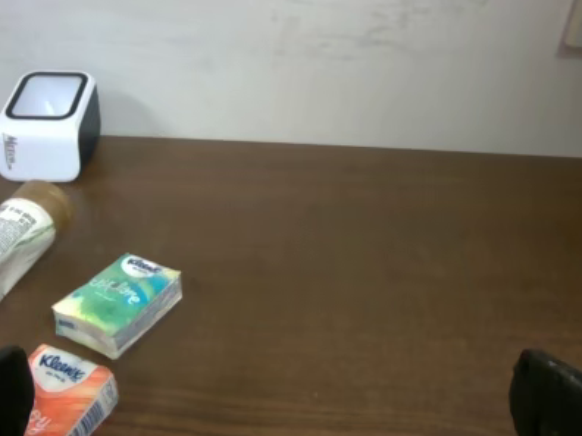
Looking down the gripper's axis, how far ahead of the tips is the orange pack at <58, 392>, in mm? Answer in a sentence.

Projected onto the approach axis, the distance from the fingertips to the orange pack at <58, 392> comes to 118 millimetres.

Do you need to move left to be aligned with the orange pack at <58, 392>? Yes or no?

Yes.

